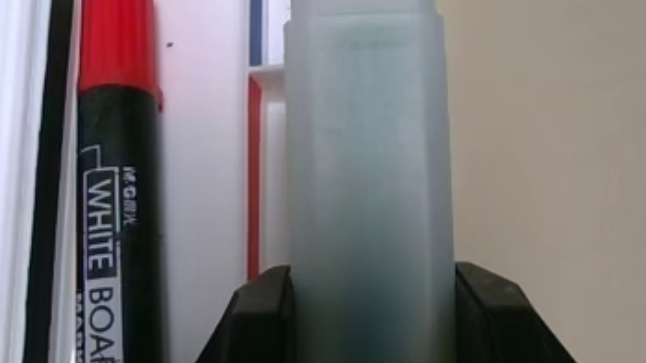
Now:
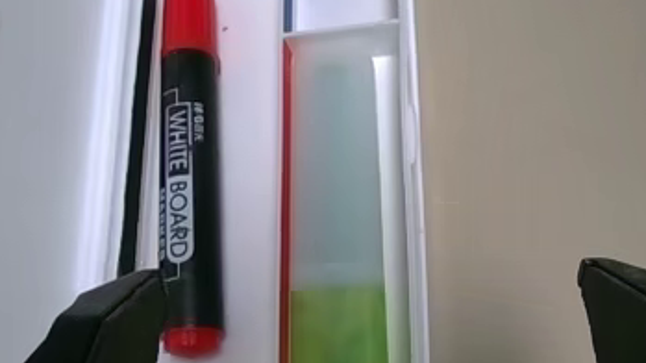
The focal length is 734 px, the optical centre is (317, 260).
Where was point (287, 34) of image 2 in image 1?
[255, 68]
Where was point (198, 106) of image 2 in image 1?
[130, 172]
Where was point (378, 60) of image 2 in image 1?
hidden
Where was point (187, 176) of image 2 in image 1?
[114, 280]
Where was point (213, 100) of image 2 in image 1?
[152, 156]
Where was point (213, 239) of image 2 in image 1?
out of view
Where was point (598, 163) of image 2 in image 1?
out of view
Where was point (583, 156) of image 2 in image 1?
out of view
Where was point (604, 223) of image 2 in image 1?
out of view
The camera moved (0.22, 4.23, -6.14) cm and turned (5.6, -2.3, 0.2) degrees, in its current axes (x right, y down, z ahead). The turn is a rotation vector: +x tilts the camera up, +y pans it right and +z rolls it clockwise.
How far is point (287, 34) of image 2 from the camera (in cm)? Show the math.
Same point in image 1: (255, 68)
Lens distortion: small
With the camera's turn undone = (255, 68) rotated by (-5.6, 2.3, -0.2) degrees = (285, 144)
Disparity in y = 144 − 34 = 110 px
Pixels from centre = 144 − 260 = -116 px
Depth = (focal length × move down − pixels from centre × move ahead) / disparity = (734 × 4.23 − (-116) × (-6.14)) / 110 = (3104.82 − 712.24) / 110 = 2392.58 / 110 = 21.8 cm
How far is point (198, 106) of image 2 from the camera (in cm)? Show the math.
Same point in image 1: (130, 172)
Lens distortion: small
With the camera's turn undone = (130, 172) rotated by (-5.6, 2.3, -0.2) degrees = (162, 245)
Disparity in y = 245 − 106 = 139 px
Pixels from centre = 245 − 260 = -15 px
Depth = (focal length × move down − pixels from centre × move ahead) / disparity = (734 × 4.23 − (-15) × (-6.14)) / 139 = (3104.82 − 92.1) / 139 = 3012.72 / 139 = 21.7 cm
